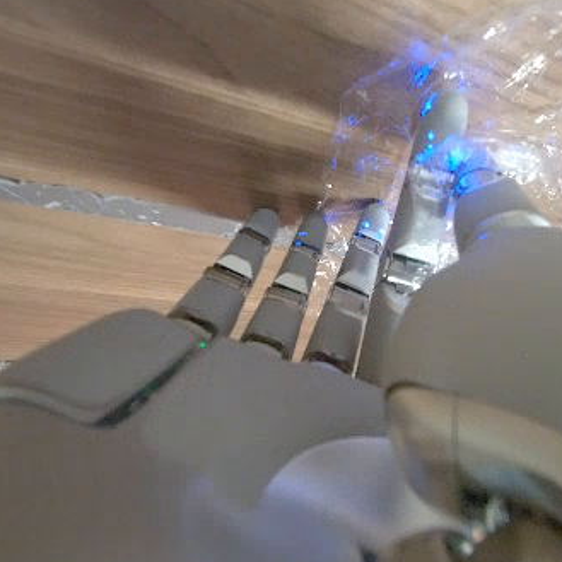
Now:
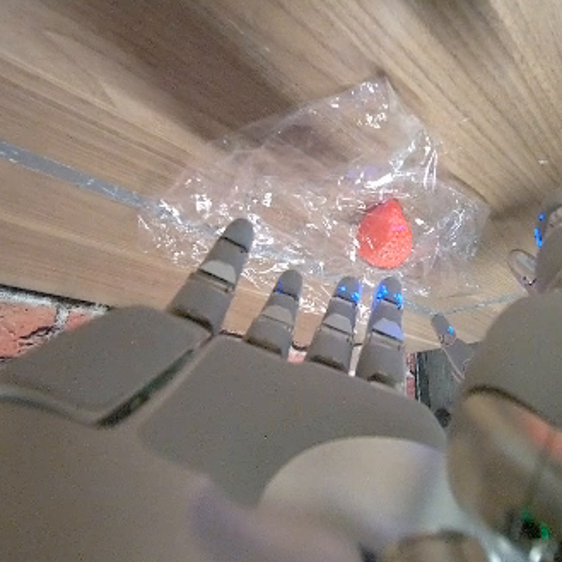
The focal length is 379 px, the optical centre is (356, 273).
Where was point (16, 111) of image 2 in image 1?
[142, 153]
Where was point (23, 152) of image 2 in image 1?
[163, 211]
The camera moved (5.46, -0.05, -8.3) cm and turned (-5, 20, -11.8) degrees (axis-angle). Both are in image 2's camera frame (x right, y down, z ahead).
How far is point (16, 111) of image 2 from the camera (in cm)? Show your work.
In image 1: (142, 153)
Lens distortion: small, but non-square pixels can throw off triangulation
Estimated depth ≈ 19.0 cm
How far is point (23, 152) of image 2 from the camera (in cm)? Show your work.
In image 1: (163, 211)
Lens distortion: small, but non-square pixels can throw off triangulation
Estimated depth ≈ 21.6 cm
